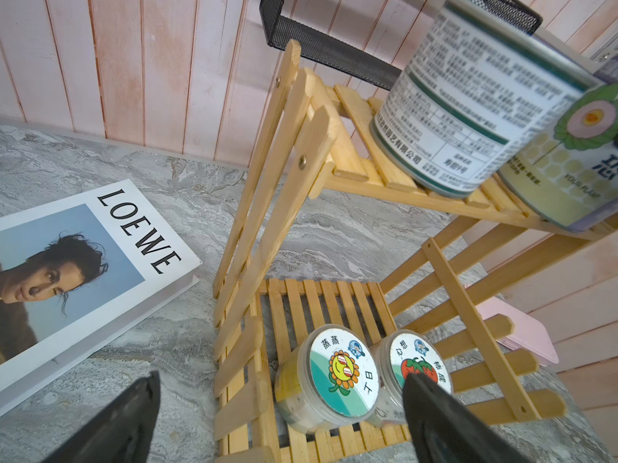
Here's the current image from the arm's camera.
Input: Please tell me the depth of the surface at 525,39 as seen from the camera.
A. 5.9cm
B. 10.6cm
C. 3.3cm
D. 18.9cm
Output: B. 10.6cm
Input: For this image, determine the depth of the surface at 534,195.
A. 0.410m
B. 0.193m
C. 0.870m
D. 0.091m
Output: B. 0.193m
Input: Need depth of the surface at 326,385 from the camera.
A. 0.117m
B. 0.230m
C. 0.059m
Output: B. 0.230m
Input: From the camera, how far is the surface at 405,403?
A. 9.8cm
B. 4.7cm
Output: A. 9.8cm
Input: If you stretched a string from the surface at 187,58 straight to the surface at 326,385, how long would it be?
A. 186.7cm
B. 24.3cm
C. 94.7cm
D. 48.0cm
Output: D. 48.0cm
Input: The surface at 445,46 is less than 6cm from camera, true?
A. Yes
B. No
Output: B. No
